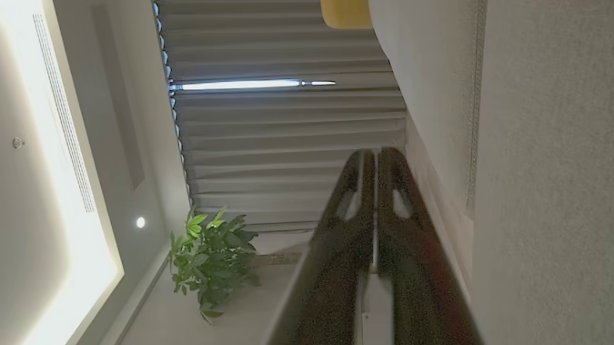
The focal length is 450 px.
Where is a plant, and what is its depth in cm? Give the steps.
Position in the image: (211, 251)
Opposite edges: (209, 220), (218, 316)
Apparent span = sqrt((218 - 209)^2 + (316 - 220)^2) = 96 px
Physical span: about 71.2 cm
Distance = focal length * physical span / apparent span = 450 * 71.2 / 96 = 333.8 cm
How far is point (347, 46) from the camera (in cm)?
369.4
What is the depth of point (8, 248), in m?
2.520
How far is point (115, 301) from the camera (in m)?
3.362
